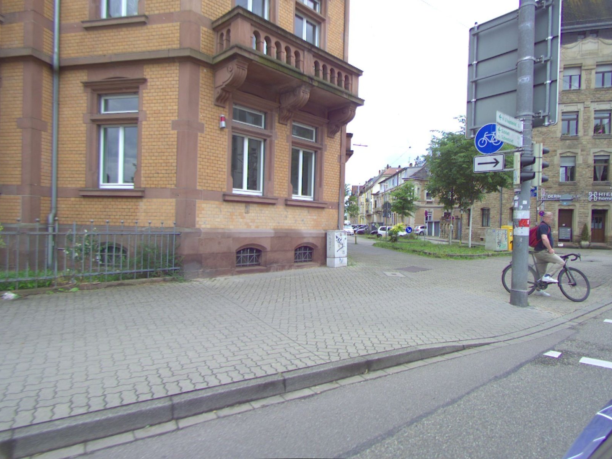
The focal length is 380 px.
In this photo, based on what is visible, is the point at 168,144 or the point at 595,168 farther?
the point at 595,168

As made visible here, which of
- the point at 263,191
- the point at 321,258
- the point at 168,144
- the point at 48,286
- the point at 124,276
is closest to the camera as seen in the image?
the point at 48,286

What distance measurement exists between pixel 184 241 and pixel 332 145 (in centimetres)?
557

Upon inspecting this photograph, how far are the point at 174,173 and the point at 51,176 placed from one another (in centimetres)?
315

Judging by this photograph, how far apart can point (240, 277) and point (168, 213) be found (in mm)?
2098

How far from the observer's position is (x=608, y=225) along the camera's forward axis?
30.1m

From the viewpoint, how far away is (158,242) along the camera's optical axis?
816 centimetres

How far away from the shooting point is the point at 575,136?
30.1 m

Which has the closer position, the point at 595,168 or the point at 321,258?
the point at 321,258

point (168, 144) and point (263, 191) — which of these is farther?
point (263, 191)

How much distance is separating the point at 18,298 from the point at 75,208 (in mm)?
3506

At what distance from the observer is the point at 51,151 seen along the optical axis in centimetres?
880

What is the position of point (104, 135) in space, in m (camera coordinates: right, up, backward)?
(-5.69, 2.56, -10.68)

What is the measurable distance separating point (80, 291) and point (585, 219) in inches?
1378

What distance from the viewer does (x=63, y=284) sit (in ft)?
22.1

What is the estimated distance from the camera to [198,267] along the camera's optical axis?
8353 mm

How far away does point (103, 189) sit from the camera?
8485mm

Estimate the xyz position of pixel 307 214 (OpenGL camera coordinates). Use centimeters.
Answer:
(3, 42, -1090)

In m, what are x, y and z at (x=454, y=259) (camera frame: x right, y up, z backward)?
(5.53, -1.06, -14.16)

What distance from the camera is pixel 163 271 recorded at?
8049 mm

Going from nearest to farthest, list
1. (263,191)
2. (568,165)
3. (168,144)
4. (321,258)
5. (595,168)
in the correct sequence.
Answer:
(168,144) → (263,191) → (321,258) → (568,165) → (595,168)

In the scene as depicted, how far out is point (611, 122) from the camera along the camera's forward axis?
2994cm

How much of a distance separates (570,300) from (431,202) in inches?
2375
